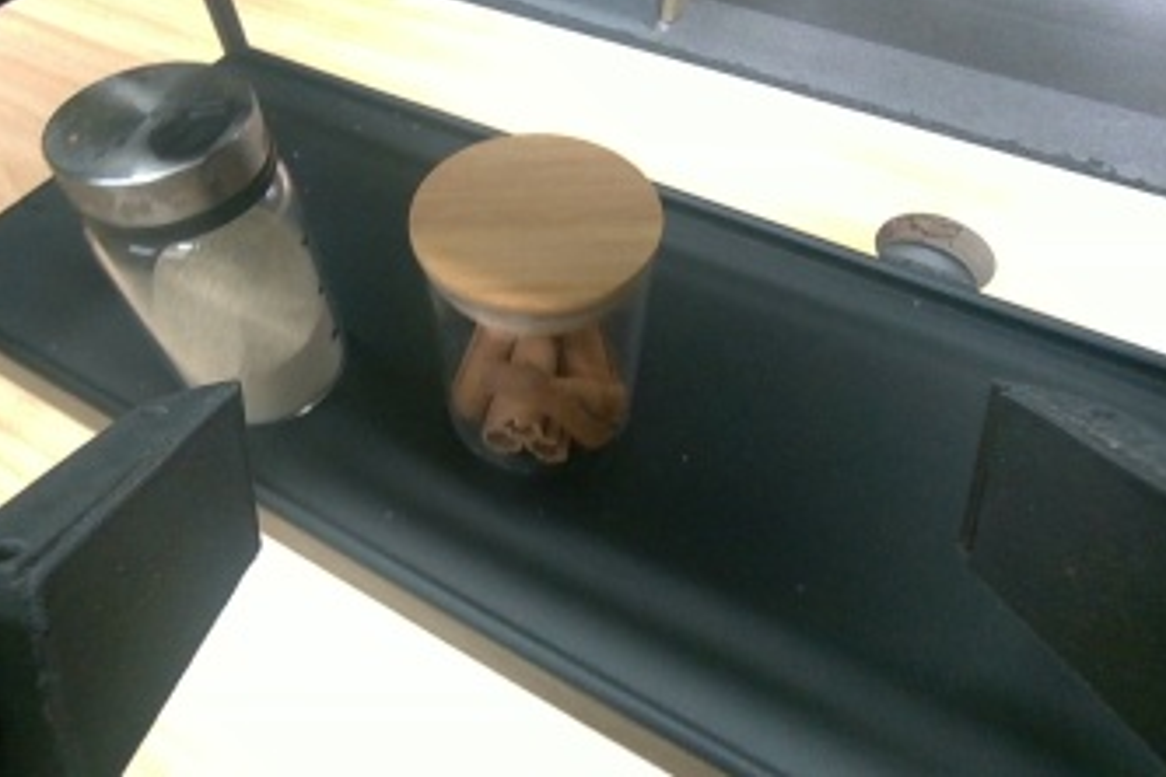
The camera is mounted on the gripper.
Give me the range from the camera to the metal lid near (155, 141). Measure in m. Estimated at 0.184 m.
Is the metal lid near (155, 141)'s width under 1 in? No
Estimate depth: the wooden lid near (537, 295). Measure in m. Maybe 0.180 m.
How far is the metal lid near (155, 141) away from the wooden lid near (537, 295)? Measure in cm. Best guess: 10.0 cm.
